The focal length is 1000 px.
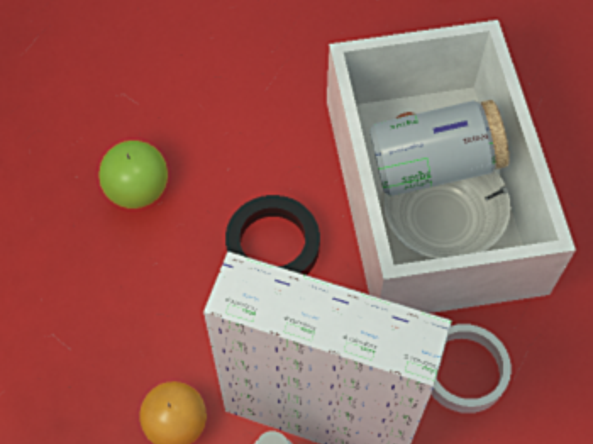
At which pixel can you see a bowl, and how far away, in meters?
[449, 217], 1.183 meters

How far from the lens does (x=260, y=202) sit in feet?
3.845

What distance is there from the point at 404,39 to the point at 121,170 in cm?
36.1

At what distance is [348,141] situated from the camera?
1.127 meters

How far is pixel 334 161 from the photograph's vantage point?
4.017ft

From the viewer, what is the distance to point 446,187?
3.935 ft

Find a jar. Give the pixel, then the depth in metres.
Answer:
[439, 146], 1.080 metres

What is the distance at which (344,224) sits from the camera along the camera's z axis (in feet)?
3.892

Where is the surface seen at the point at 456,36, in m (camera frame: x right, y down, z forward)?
(0.186, -0.217, 1.163)

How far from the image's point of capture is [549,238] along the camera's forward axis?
107.2cm

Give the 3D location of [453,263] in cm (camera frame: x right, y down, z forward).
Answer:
(16.0, 4.2, 103.3)

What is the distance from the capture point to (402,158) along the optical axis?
108.4 centimetres

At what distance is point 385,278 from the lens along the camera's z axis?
102.5cm
